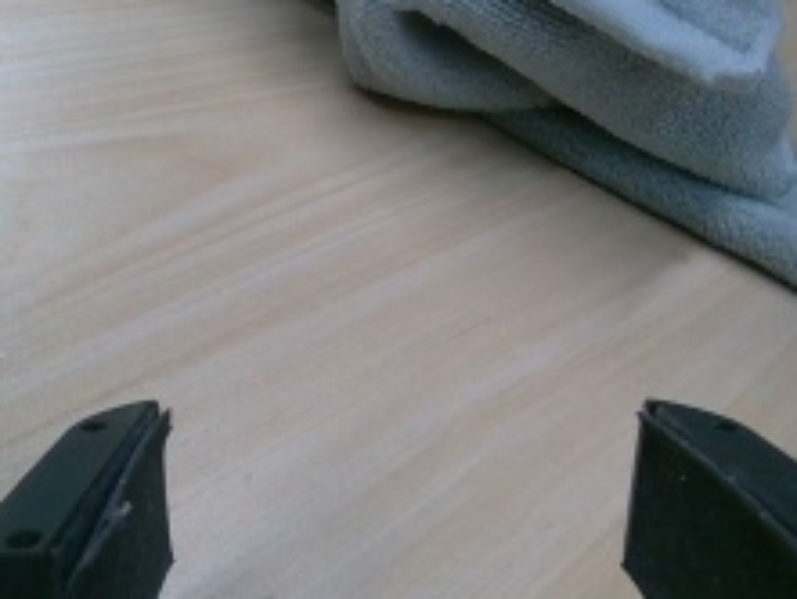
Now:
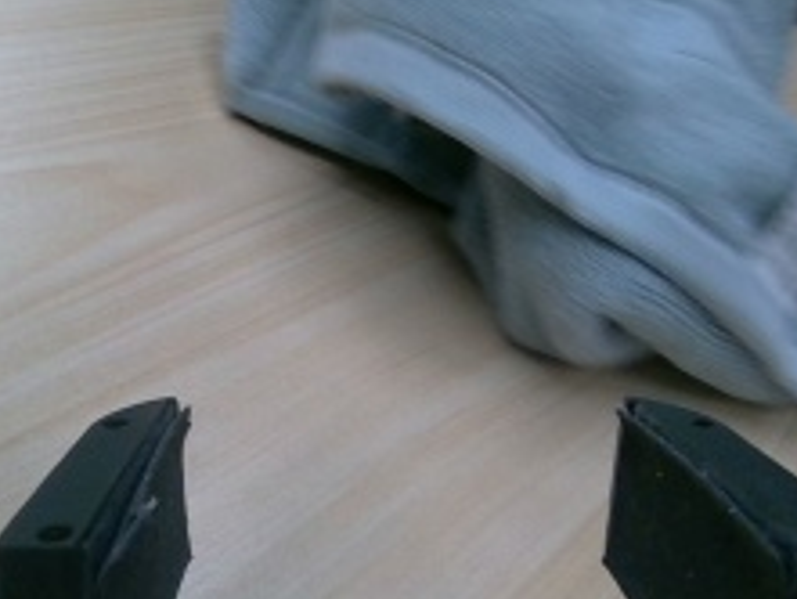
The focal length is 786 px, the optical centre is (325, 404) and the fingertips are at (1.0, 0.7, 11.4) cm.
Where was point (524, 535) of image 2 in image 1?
[585, 505]
